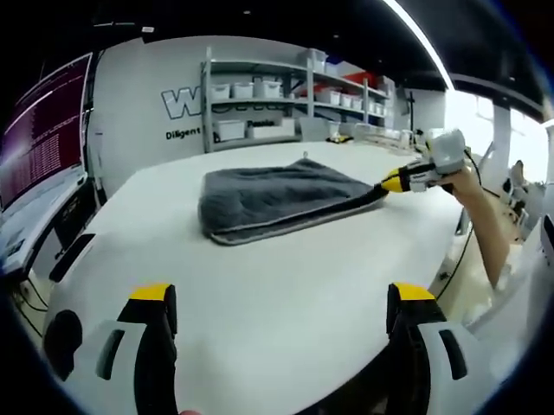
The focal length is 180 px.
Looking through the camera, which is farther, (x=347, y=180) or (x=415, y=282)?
(x=347, y=180)

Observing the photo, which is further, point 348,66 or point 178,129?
point 348,66

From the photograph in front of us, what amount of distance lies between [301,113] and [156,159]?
8.401 feet

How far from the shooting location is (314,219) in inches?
11.10

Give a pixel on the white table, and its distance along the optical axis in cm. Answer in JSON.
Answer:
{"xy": [260, 295], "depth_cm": 16.6}

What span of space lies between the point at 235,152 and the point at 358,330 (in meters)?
1.00

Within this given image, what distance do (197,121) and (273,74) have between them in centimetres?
150.4

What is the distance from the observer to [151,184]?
53.3 centimetres

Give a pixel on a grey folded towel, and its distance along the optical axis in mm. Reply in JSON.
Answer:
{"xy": [268, 199], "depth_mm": 326}

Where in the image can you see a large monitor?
[43,130]

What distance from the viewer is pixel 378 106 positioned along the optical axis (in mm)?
3415

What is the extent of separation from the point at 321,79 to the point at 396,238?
351.8 centimetres

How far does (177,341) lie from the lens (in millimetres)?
108

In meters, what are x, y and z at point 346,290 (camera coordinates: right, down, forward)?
(0.067, 0.084, 0.166)

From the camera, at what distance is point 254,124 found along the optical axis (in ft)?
9.03

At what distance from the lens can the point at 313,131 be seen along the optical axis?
2.36m

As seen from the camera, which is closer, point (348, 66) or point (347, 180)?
point (347, 180)

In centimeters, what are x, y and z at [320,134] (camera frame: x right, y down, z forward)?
(55.9, -103.3, 242.6)

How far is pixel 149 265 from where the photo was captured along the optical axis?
191 millimetres

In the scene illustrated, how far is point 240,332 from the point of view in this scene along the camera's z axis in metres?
0.13
